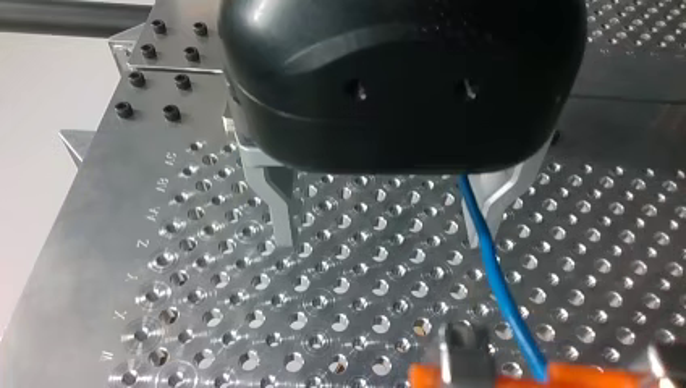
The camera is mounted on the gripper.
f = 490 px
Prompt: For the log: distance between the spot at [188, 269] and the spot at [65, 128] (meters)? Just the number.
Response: 0.166

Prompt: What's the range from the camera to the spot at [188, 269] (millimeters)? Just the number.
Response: 248

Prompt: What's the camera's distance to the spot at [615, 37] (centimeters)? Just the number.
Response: 39.4

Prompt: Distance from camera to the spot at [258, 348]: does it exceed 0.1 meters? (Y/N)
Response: Y

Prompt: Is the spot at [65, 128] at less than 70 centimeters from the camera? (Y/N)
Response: Y

